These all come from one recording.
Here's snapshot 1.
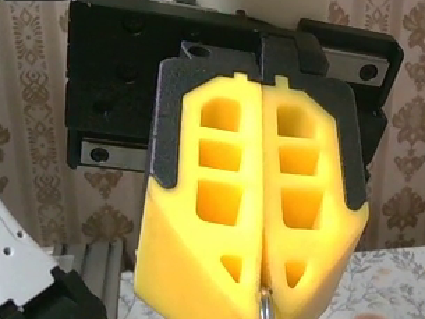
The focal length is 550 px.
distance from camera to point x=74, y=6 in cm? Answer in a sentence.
From where the picture was taken, point x=74, y=6 is about 14.4 centimeters away.

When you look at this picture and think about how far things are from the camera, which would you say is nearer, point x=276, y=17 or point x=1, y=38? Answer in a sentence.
Of the two, point x=276, y=17 and point x=1, y=38, the one nearest the camera is point x=276, y=17.

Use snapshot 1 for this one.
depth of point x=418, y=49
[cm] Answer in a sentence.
The distance between the lens and point x=418, y=49 is 69.5 centimeters.

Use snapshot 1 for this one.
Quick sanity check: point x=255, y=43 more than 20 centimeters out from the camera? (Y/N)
N.

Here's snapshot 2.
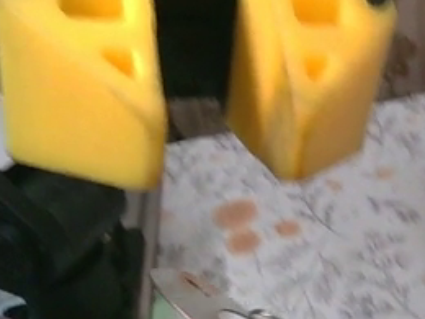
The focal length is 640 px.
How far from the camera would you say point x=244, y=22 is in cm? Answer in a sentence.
The range from the camera to point x=244, y=22 is 13.6 centimeters.

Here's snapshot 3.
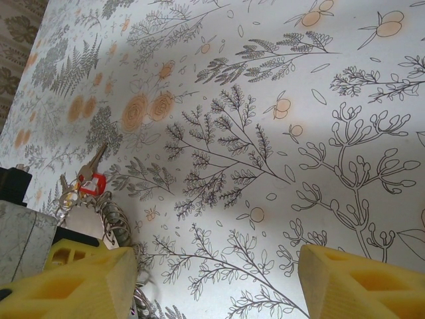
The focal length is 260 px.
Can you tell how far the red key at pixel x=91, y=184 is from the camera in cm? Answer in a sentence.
The estimated depth of the red key at pixel x=91, y=184 from the camera is 27.4 centimeters.

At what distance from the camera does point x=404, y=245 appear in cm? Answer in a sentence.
Point x=404, y=245 appears at a camera distance of 11.0 centimeters.

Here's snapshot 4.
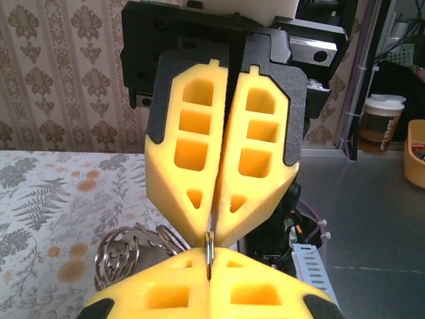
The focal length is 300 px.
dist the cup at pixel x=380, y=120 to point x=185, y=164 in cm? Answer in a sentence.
The segment joining the cup at pixel x=380, y=120 and point x=185, y=164 has a length of 75.4 centimeters.

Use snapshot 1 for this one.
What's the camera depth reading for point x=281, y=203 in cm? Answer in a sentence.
The z-distance from the camera to point x=281, y=203 is 11.8 centimeters.

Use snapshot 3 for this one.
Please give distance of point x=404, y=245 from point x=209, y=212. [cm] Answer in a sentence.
The direct distance between point x=404, y=245 and point x=209, y=212 works out to 10.8 centimeters.

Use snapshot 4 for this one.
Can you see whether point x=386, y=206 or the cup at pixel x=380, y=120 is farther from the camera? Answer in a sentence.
For point x=386, y=206 versus the cup at pixel x=380, y=120, the deeper object is the cup at pixel x=380, y=120.

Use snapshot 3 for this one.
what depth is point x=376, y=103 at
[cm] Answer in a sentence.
Seen from the camera, point x=376, y=103 lies at a depth of 13.1 centimeters.

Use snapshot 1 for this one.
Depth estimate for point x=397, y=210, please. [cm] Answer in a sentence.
The camera is separated from point x=397, y=210 by 78.7 centimeters.

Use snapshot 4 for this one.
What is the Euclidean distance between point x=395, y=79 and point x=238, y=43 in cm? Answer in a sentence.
The 3D distance between point x=395, y=79 and point x=238, y=43 comes to 116.6 centimeters.

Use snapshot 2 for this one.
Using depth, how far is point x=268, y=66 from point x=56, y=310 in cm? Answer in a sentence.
The estimated distance from point x=56, y=310 to point x=268, y=66 is 35.3 centimeters.

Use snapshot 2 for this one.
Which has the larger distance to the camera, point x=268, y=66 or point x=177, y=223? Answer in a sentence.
Between point x=268, y=66 and point x=177, y=223, the greater distance from the camera belongs to point x=177, y=223.

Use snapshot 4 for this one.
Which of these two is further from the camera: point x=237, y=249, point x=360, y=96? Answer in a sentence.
Between point x=237, y=249 and point x=360, y=96, the one lying at greater depth is point x=360, y=96.

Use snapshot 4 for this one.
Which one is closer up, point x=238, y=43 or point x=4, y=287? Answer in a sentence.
Of point x=4, y=287 and point x=238, y=43, the one nearer the lens is point x=238, y=43.

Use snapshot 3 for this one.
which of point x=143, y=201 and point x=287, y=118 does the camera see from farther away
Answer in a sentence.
Out of point x=143, y=201 and point x=287, y=118, the one further from the camera is point x=143, y=201.

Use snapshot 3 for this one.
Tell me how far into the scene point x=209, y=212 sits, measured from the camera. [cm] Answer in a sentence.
The depth of point x=209, y=212 is 17.6 centimeters.

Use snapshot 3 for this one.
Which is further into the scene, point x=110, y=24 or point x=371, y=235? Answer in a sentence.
Seen from the camera, of point x=110, y=24 and point x=371, y=235 the further one is point x=110, y=24.

